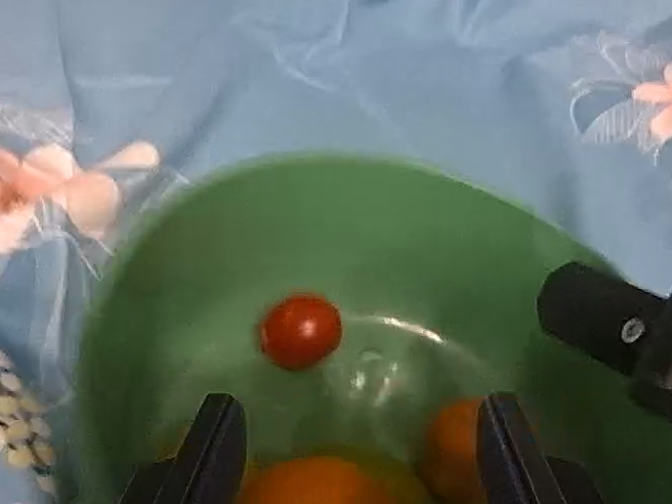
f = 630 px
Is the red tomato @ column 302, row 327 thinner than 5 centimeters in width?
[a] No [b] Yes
[b] Yes
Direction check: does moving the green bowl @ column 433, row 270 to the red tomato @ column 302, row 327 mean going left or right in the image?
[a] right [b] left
[b] left
